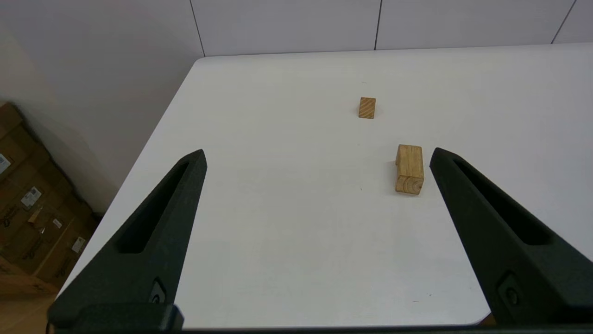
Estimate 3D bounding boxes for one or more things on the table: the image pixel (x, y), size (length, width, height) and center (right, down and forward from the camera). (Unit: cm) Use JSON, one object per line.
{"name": "wooden block", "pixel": [409, 160], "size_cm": [5.8, 3.1, 3.2], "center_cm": [14.3, 0.4, 38.3]}

